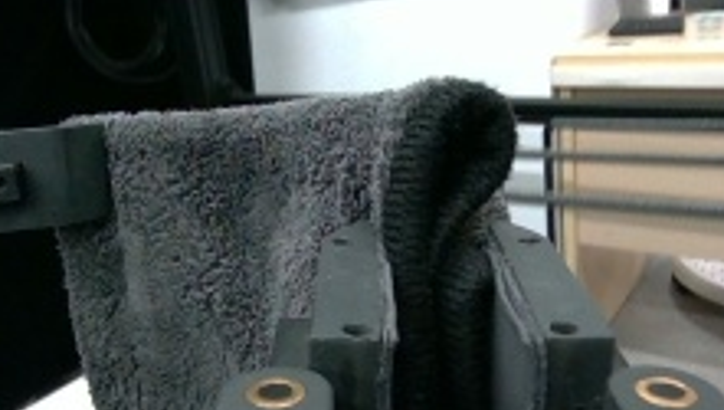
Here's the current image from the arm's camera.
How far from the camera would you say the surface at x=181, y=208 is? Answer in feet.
It's 0.5 feet away.
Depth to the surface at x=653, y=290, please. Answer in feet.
Approximately 6.6 feet.
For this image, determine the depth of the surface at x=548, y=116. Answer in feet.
4.4 feet, roughly.
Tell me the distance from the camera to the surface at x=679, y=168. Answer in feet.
Its depth is about 4.6 feet.
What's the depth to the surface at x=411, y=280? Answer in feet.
The camera is 0.3 feet from the surface at x=411, y=280.
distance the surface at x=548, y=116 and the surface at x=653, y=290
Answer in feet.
Around 3.0 feet, point to point.
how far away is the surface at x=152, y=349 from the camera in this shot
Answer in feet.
About 0.6 feet from the camera.
